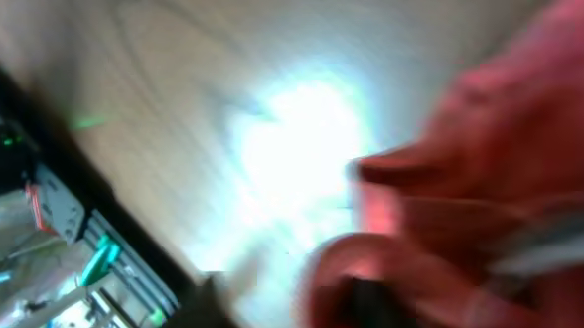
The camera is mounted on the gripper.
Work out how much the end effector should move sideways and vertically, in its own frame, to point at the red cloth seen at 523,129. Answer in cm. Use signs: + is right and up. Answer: [8.5, 3.9]
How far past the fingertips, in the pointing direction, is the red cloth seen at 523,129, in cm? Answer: 4.0
